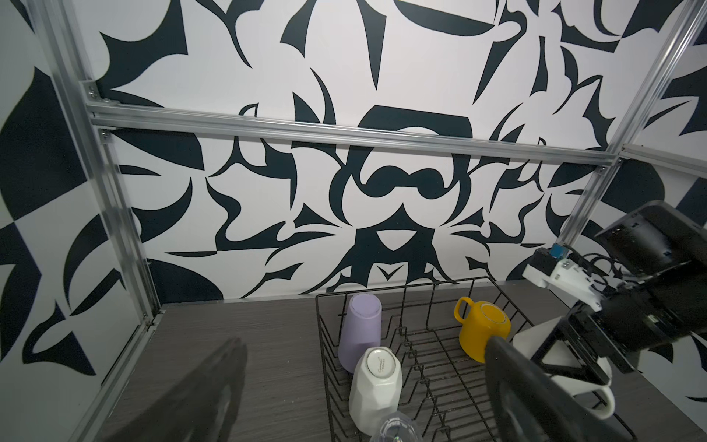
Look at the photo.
Input: i need the depth for point <632, 203>
Reply in plain English.
Output: I'd say 66.7 cm.
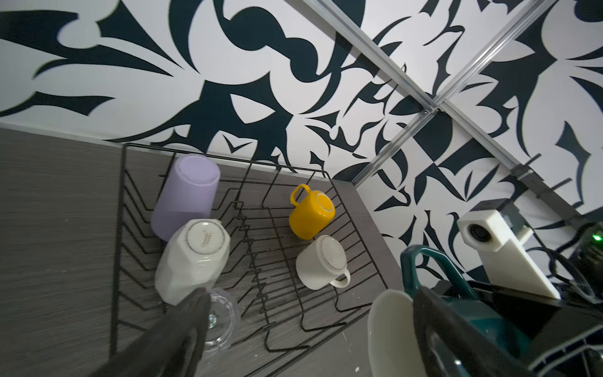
Input: i need the depth for point <234, 283>
Reply in plain English.
Output: I'd say 38.4 cm.
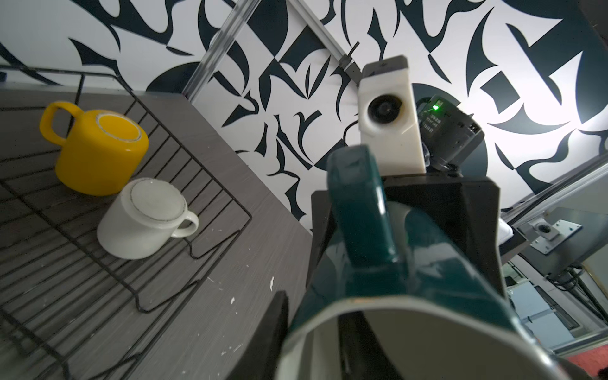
Input: i need the depth for point <116, 181>
Reply in plain English.
Output: I'd say 32.6 cm.
